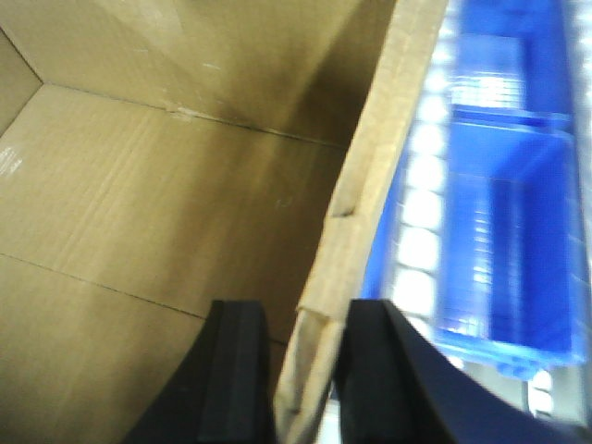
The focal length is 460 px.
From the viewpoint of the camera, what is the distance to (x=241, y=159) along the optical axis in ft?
1.126

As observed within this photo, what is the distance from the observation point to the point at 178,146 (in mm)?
348

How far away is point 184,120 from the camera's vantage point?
1.146 ft

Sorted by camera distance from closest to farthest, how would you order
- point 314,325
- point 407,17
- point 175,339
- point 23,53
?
point 314,325 < point 407,17 < point 175,339 < point 23,53

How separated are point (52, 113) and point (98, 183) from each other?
85mm

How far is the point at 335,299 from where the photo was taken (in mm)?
113

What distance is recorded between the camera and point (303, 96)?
30.7cm

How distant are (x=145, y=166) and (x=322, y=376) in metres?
0.278

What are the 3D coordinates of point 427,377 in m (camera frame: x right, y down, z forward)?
(0.023, 0.029, 0.079)

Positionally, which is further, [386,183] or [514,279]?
[514,279]

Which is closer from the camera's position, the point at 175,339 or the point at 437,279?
the point at 175,339

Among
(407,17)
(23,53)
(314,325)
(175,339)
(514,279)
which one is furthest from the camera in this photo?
(514,279)

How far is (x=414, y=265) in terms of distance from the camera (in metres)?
0.376

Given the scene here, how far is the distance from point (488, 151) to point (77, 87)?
0.474m

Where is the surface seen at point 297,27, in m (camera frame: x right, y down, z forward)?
(0.001, -0.101, 0.256)

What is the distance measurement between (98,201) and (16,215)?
0.061 meters

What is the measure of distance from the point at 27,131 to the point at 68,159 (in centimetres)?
5.1

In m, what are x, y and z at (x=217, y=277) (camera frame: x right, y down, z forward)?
(-0.050, 0.045, 0.298)

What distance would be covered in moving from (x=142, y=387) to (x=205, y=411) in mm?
235

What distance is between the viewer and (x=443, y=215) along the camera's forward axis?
1.507 feet

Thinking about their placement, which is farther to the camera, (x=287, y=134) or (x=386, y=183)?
(x=287, y=134)

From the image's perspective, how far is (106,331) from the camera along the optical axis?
0.294 meters

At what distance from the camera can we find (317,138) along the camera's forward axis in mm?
350
